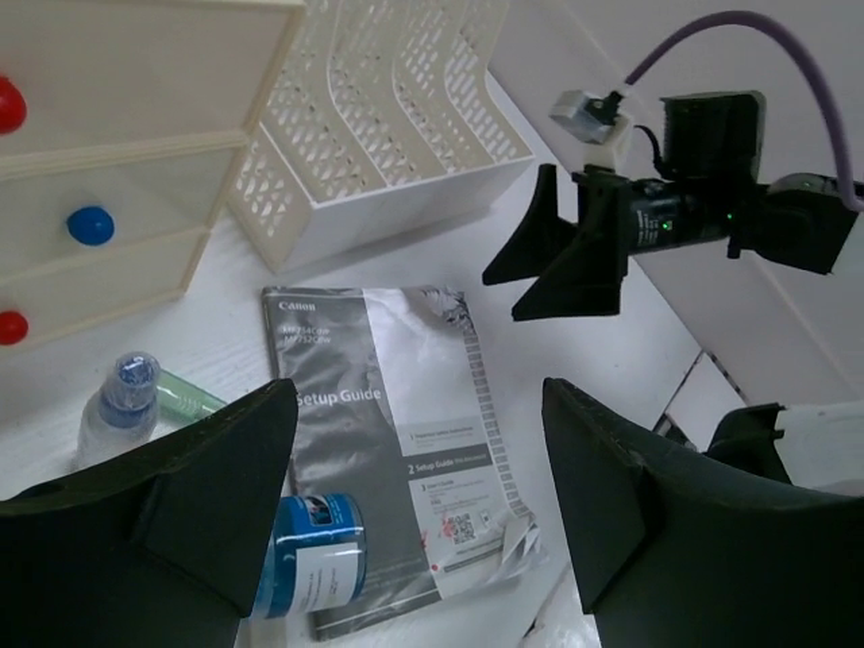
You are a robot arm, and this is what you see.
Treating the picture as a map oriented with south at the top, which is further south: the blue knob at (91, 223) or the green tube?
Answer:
the blue knob
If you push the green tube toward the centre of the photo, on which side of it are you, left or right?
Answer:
left
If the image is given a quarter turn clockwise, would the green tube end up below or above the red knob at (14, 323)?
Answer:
below
